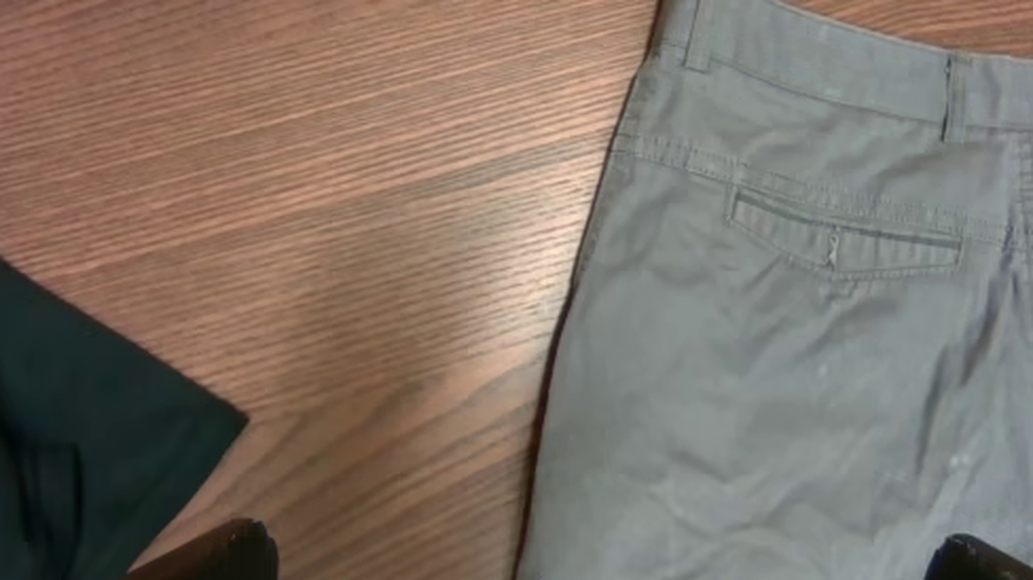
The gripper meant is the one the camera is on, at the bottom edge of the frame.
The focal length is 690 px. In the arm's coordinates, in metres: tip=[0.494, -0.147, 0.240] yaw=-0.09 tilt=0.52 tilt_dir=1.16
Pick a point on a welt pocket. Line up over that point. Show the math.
Welt pocket: at (854, 248)
Where the gripper would land: (515, 401)
Gap right in the picture ≈ 0.179 m
Gap up in the picture ≈ 0.079 m
Picture right, in the arm's axes = (cos(yaw), sin(yaw)) = (cos(-0.09), sin(-0.09)) = (0.996, -0.090)
Picture up, in the arm's axes = (-sin(yaw), cos(yaw)) = (0.090, 0.996)
Move = gap right × picture right + gap up × picture up = 0.179 × (0.996, -0.090) + 0.079 × (0.090, 0.996) = (0.185, 0.063) m
Target = tip + move = (0.494, -0.147) + (0.185, 0.063) = (0.679, -0.084) m
Length of the move = √(0.185² + 0.063²) = 0.195 m
Lined up already (within 0.02 m)? 0.195 ≥ 0.02, so no
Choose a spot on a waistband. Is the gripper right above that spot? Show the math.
Waistband: at (737, 28)
Where the gripper would land: (515, 401)
Gap right in the picture ≈ 0.112 m
Gap up in the picture ≈ 0.193 m
Picture right, in the arm's axes = (cos(yaw), sin(yaw)) = (cos(-0.09), sin(-0.09)) = (0.996, -0.090)
Picture up, in the arm's axes = (-sin(yaw), cos(yaw)) = (0.090, 0.996)
Move = gap right × picture right + gap up × picture up = 0.112 × (0.996, -0.090) + 0.193 × (0.090, 0.996) = (0.129, 0.182) m
Target = tip + move = (0.494, -0.147) + (0.129, 0.182) = (0.623, 0.035) m
Length of the move = √(0.129² + 0.182²) = 0.223 m
Lined up (within 0.02 m)? 0.223 ≥ 0.02, so no
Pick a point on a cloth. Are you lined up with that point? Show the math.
Cloth: at (921, 333)
Where the gripper would land: (515, 401)
Gap right in the picture ≈ 0.218 m
Gap up in the picture ≈ 0.035 m
Picture right, in the arm's axes = (cos(yaw), sin(yaw)) = (cos(-0.09), sin(-0.09)) = (0.996, -0.090)
Picture up, in the arm's axes = (-sin(yaw), cos(yaw)) = (0.090, 0.996)
Move = gap right × picture right + gap up × picture up = 0.218 × (0.996, -0.090) + 0.035 × (0.090, 0.996) = (0.220, 0.015) m
Target = tip + move = (0.494, -0.147) + (0.220, 0.015) = (0.714, -0.132) m
Length of the move = √(0.220² + 0.015²) = 0.221 m
Lined up (within 0.02 m)? 0.221 ≥ 0.02, so no
